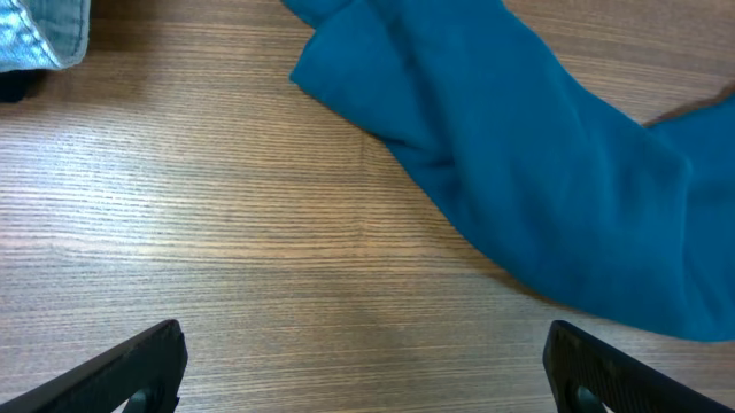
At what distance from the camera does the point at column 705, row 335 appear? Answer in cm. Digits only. 25.5
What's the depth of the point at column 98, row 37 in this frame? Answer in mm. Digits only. 204
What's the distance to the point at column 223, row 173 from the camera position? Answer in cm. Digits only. 21.2
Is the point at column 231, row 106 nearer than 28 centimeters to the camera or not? Yep
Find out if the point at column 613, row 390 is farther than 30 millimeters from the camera Yep
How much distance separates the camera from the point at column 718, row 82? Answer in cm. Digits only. 28.3
